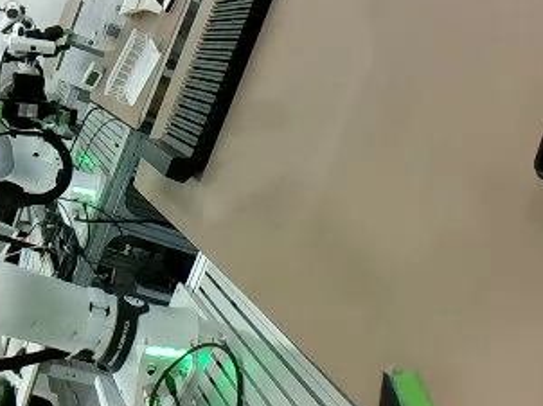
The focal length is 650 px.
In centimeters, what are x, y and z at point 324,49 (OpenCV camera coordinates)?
(5.9, -16.4, 68.2)

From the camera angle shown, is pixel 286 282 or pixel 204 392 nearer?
pixel 286 282

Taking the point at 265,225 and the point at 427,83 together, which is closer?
the point at 427,83

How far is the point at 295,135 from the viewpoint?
681 mm

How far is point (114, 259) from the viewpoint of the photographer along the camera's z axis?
2.39 m

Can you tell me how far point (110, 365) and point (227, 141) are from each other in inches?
16.73

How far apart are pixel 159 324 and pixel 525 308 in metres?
0.75

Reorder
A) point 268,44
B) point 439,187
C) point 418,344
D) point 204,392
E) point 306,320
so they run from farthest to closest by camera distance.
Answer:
point 204,392, point 268,44, point 306,320, point 439,187, point 418,344

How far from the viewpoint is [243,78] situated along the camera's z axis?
2.813 ft

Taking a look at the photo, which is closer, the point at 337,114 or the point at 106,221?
the point at 337,114

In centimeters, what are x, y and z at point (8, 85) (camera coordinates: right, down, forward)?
(-41.4, -18.9, 95.4)

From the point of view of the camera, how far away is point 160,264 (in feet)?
8.44

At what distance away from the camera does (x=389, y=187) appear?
515 mm

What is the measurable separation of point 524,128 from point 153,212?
1884 mm

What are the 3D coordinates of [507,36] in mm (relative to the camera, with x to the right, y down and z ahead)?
(173, -118, 437)

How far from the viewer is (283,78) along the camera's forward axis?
2.454ft

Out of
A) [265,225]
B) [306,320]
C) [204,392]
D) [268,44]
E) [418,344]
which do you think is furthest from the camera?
[204,392]

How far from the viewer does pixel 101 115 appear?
97.01 inches

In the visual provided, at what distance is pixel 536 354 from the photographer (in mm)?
338

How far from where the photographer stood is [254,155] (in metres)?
0.75

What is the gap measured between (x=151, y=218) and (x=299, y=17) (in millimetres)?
1520

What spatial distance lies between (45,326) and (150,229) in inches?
48.77

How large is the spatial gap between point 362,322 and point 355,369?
1.43 inches
